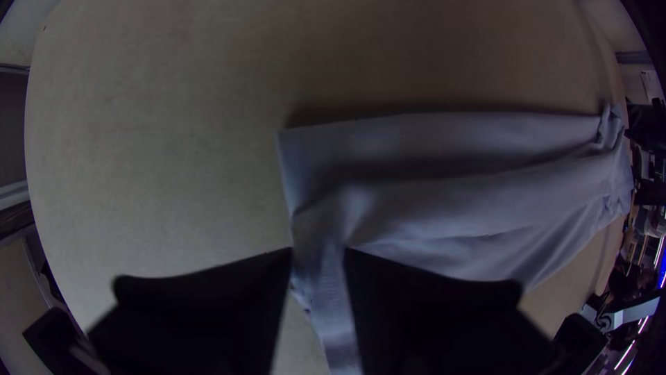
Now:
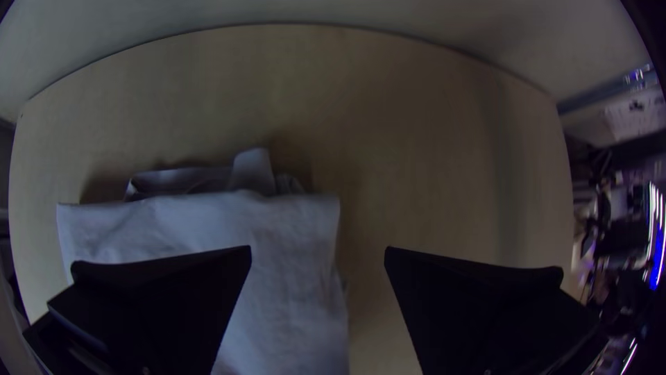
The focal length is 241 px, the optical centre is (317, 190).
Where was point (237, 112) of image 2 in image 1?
out of view
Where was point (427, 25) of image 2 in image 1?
out of view
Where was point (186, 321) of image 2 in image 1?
on the gripper
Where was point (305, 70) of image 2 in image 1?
out of view
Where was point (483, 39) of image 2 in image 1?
out of view
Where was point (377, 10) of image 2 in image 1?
out of view
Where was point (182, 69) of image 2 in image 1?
out of view
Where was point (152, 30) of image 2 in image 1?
out of view
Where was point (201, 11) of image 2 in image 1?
out of view
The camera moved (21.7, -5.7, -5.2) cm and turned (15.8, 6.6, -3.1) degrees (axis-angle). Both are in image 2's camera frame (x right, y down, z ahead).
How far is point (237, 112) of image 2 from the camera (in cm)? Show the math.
In image 1: out of view, so can't triangulate
Estimated depth ≈ 23.5 cm
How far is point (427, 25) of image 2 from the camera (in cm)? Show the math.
In image 1: out of view, so can't triangulate
Estimated depth ≈ 24.9 cm
